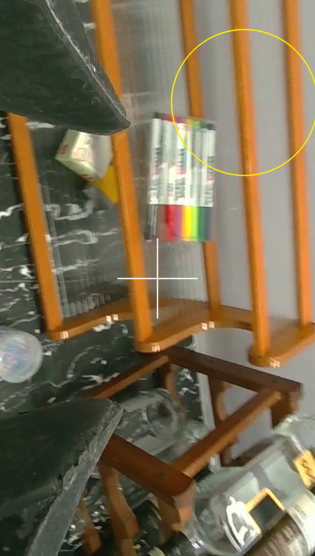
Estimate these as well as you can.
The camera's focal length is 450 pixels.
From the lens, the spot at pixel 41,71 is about 11 centimeters away.
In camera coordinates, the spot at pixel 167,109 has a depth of 51 centimeters.
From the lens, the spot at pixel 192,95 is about 53 centimeters away.
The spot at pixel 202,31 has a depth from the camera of 60 centimeters.
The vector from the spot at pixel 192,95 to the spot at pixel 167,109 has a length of 4 centimeters.
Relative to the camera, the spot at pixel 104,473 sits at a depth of 53 centimeters.
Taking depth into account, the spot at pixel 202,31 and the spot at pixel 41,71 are 58 centimeters apart.
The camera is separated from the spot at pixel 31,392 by 60 centimeters.
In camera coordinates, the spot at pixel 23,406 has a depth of 60 centimeters.
